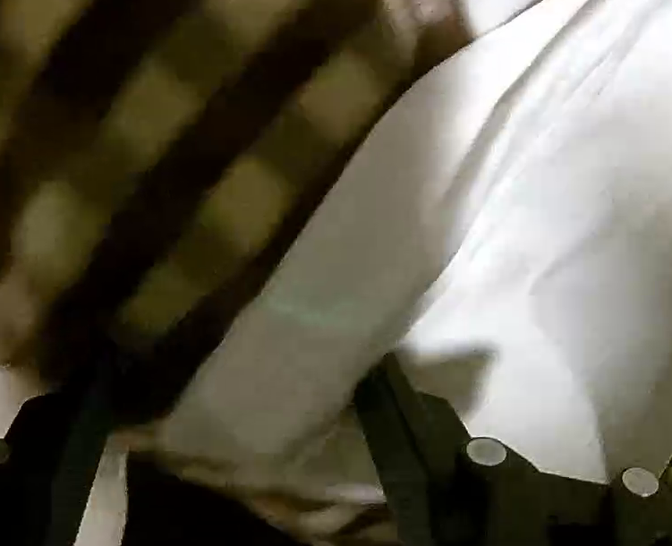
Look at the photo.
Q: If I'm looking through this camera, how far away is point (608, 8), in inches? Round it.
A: Approximately 5 in.
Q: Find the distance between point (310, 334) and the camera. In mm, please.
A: About 114 mm.
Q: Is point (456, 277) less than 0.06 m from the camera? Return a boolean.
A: False
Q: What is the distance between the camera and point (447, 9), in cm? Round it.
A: I'd estimate 11 cm.
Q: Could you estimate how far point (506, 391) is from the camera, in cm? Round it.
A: 15 cm or so.
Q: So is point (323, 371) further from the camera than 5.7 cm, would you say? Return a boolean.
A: True
